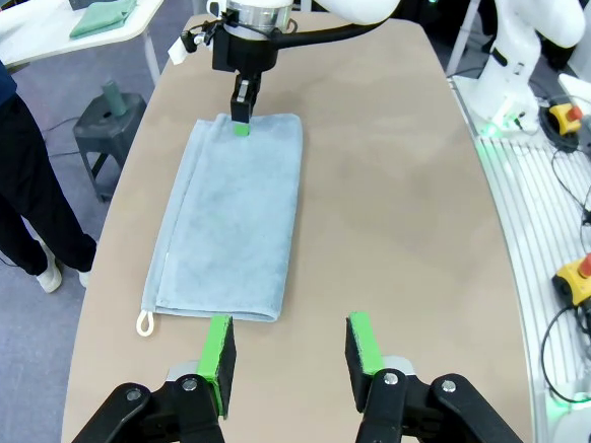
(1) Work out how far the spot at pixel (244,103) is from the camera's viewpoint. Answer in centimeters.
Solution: About 50.2 cm.
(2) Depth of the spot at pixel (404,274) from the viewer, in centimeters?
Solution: About 47.0 cm.
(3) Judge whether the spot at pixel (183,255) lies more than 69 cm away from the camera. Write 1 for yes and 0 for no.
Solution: 0
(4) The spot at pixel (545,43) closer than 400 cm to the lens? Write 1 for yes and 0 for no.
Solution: 1
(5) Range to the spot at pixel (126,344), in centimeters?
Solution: About 40.8 cm.
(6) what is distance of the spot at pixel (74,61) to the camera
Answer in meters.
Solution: About 2.281 m.
